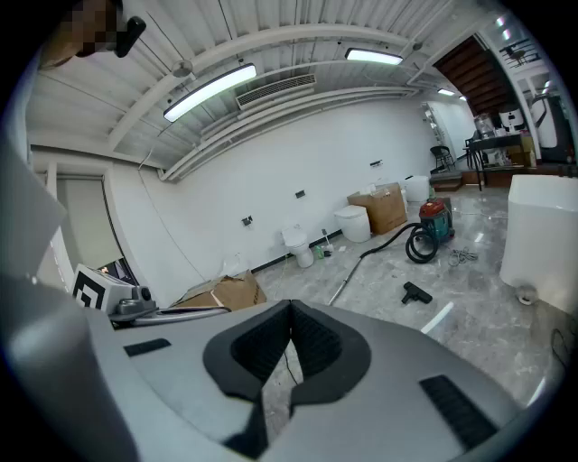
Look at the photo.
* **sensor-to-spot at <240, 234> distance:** 262 centimetres
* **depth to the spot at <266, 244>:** 269 centimetres
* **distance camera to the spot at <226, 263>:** 239 centimetres
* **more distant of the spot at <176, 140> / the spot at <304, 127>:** the spot at <304, 127>
